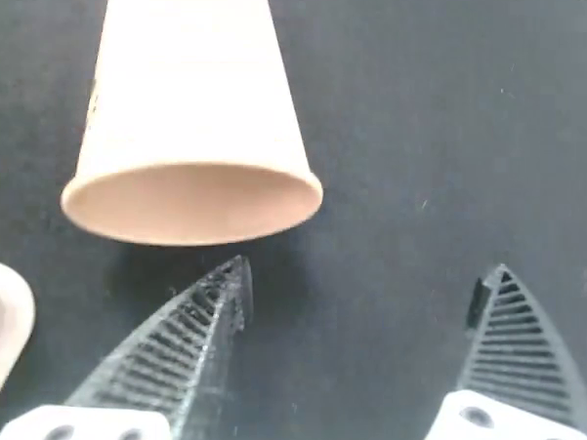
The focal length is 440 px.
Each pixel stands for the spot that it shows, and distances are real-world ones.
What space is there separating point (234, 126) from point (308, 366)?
0.107 metres

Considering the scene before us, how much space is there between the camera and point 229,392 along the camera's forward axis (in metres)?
0.164

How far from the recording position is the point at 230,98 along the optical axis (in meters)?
0.111

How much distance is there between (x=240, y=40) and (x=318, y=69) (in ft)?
0.289

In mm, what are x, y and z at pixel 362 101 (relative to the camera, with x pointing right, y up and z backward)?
(32, 55, -208)

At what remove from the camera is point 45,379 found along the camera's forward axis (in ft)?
0.482

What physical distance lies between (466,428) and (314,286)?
0.360 ft

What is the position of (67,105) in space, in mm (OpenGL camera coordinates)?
(-85, 43, -166)

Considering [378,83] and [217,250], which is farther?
[378,83]

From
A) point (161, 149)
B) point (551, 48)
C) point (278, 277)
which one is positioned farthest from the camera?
point (551, 48)

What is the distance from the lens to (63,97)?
0.166 m

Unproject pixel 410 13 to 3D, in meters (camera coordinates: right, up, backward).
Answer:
(0.060, 0.106, -0.227)

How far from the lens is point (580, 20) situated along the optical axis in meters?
0.265

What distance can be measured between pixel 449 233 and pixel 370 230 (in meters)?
0.041

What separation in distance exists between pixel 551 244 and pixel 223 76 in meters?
0.192

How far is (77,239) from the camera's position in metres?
0.158

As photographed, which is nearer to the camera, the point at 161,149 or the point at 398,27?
the point at 161,149

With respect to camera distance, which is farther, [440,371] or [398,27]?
[398,27]

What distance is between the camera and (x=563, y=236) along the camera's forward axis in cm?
23.0

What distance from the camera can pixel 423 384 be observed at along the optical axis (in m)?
0.190

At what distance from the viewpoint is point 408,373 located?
0.619 feet

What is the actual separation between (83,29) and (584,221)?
0.836 feet

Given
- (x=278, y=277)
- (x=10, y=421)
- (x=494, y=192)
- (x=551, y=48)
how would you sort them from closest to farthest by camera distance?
(x=10, y=421)
(x=278, y=277)
(x=494, y=192)
(x=551, y=48)
